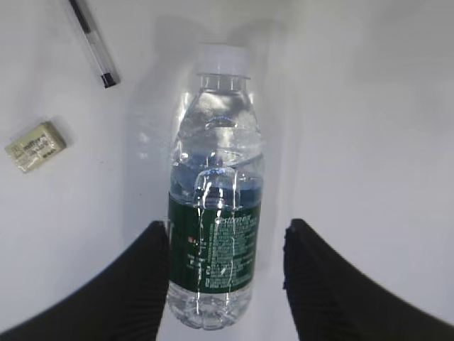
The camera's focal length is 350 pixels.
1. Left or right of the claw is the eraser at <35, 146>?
left
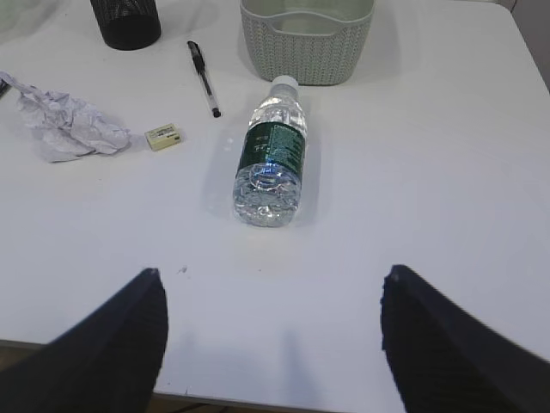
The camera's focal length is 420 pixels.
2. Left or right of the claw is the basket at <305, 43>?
right
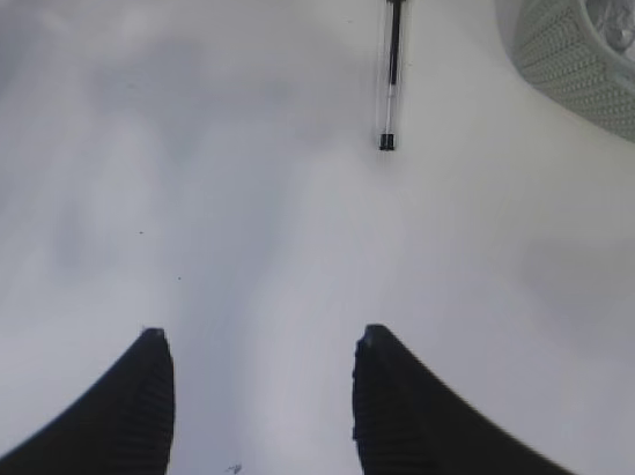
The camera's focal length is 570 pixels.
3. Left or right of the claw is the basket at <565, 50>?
right
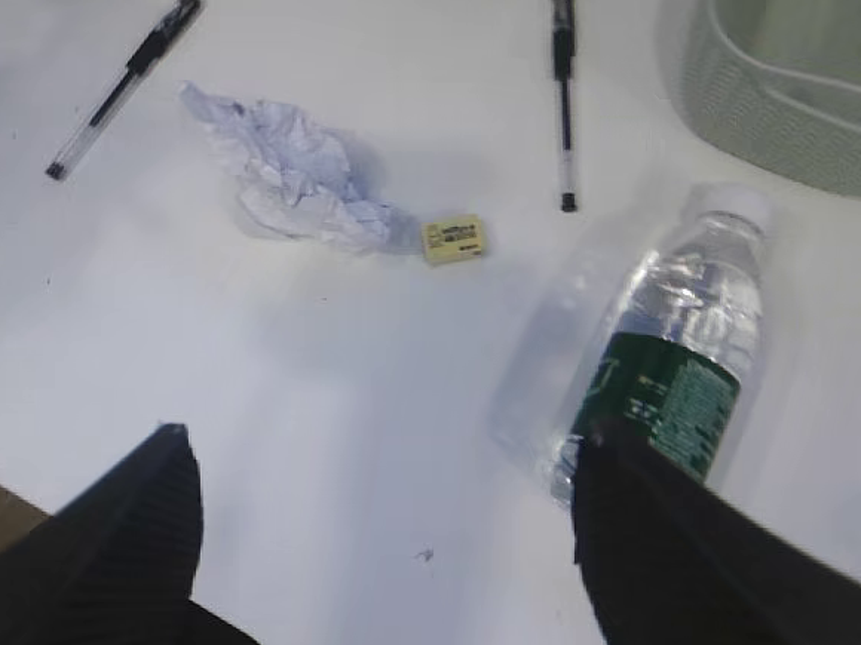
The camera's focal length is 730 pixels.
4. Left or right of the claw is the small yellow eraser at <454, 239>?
right
